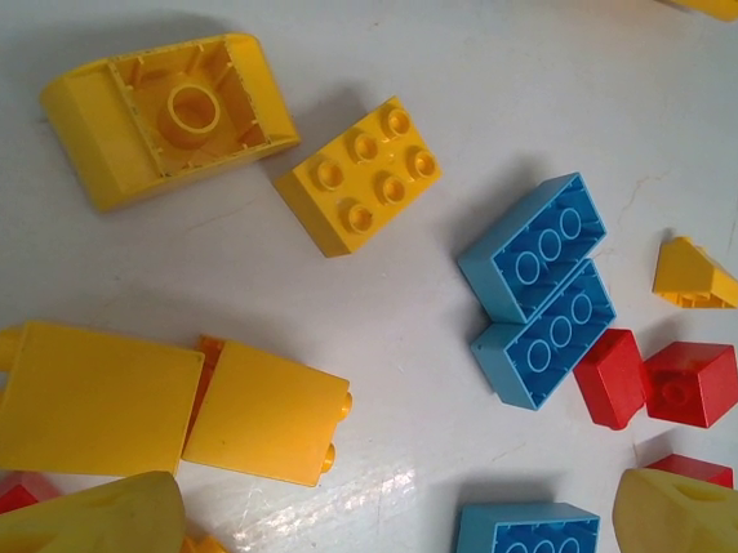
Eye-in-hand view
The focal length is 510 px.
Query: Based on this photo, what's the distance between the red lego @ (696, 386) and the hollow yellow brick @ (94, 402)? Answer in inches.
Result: Close to 10.3 in.
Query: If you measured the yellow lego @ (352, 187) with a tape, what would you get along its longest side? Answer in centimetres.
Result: It comes to about 5.0 cm.
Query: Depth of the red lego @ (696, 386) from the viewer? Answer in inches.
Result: 9.9 in.
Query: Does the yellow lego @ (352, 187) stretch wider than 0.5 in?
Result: Yep
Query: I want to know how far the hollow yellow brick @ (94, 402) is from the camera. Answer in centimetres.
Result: Roughly 11.3 cm.
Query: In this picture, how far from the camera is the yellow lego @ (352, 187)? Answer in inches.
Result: I'd estimate 6.3 in.
